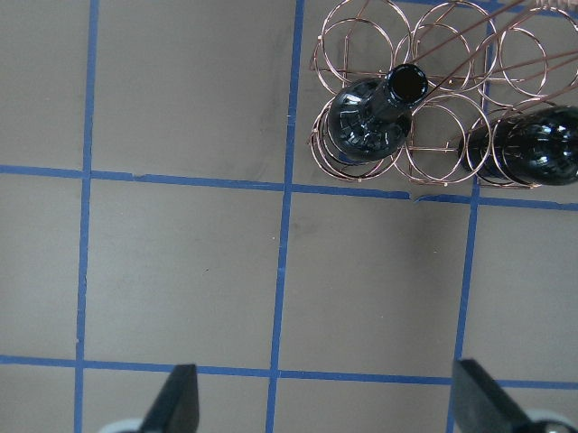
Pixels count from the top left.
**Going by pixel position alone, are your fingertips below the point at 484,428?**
No.

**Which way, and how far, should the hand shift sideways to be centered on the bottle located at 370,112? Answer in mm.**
49 millimeters right.

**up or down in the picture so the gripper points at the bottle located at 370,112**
Up.

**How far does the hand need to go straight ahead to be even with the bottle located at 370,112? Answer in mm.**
About 173 millimeters.

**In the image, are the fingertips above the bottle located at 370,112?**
No.

